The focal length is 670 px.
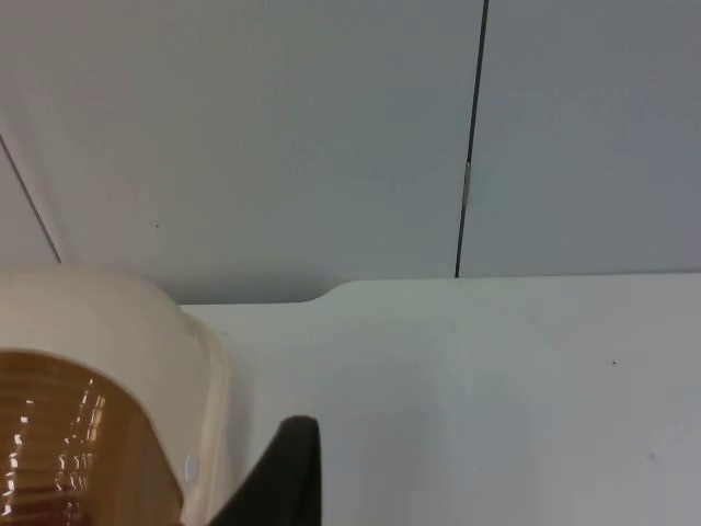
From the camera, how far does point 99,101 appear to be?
538 mm

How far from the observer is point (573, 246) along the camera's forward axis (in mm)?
657

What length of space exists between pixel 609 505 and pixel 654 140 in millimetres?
299

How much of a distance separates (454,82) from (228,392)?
29.1cm

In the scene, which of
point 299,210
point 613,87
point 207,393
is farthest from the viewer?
point 299,210

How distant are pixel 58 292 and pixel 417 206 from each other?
1.165 feet

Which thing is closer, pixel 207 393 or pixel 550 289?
pixel 207 393

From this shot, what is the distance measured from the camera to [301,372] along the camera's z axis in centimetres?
61.8

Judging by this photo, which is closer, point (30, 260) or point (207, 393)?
point (207, 393)

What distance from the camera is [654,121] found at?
1.801ft

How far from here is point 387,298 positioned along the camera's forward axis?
68.2 centimetres

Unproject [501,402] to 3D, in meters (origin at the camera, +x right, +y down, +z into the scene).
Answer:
(0.133, 0.105, 0.584)

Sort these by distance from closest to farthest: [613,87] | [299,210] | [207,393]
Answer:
[207,393]
[613,87]
[299,210]

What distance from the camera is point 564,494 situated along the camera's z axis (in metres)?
0.520

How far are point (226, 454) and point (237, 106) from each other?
27.5cm

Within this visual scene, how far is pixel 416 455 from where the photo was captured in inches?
21.64

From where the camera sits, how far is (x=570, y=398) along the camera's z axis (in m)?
0.584

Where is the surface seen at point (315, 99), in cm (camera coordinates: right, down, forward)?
(-2.7, -14.6, 53.5)

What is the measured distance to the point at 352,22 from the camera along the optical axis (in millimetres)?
488

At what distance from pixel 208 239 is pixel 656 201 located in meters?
0.420

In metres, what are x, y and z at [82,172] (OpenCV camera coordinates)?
(-0.234, -0.096, 0.591)

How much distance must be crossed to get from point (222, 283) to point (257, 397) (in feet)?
0.488

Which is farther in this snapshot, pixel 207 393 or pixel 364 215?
pixel 364 215
